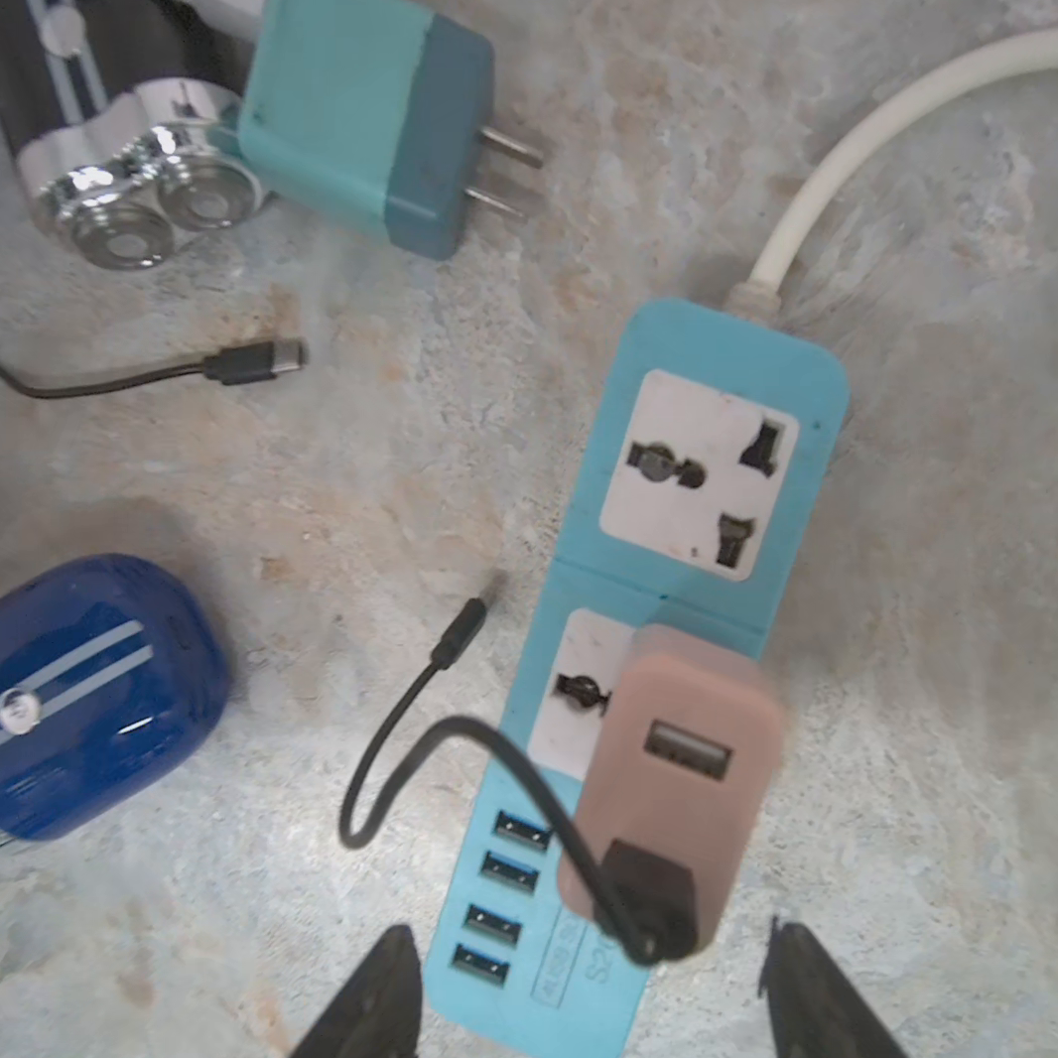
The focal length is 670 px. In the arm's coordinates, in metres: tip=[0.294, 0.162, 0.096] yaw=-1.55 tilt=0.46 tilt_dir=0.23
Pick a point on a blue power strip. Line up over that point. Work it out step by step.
Blue power strip: pixel (525, 973)
Spot straight below the gripper: (598, 940)
Offset right in the picture ~ -0.022 m
Offset up in the picture ~ -0.036 m
Picture right, in the arm's axes = (cos(yaw), sin(yaw)) = (cos(-1.55), sin(-1.55)) = (0.021, -1.000)
Picture up, in the arm's axes = (-sin(yaw), cos(yaw)) = (1.000, 0.021)
Move = offset right * picture right + offset up * picture up = -0.022 * (0.021, -1.000) + (-0.036) * (1.000, 0.021) = (-0.036, 0.021) m
New position = tip + move = (0.294, 0.162) + (-0.036, 0.021) = (0.258, 0.183) m
Length of the move = sqrt((-0.036)**2 + 0.021**2) = 0.042 m
Already lined up (within 0.02 m)? 0.042 >= 0.02, so no
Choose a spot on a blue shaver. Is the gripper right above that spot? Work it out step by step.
Blue shaver: pixel (68, 692)
Spot straight below the gripper: (598, 940)
Offset right in the picture ~ -0.132 m
Offset up in the picture ~ 0.023 m
Picture right, in the arm's axes = (cos(yaw), sin(yaw)) = (cos(-1.55), sin(-1.55)) = (0.021, -1.000)
Picture up, in the arm's axes = (-sin(yaw), cos(yaw)) = (1.000, 0.021)
Move = offset right * picture right + offset up * picture up = -0.132 * (0.021, -1.000) + 0.023 * (1.000, 0.021) = (0.020, 0.132) m
New position = tip + move = (0.294, 0.162) + (0.020, 0.132) = (0.314, 0.294) m
Length of the move = sqrt(0.020**2 + 0.132**2) = 0.134 m
Lined up (within 0.02 m)? 0.134 >= 0.02, so no
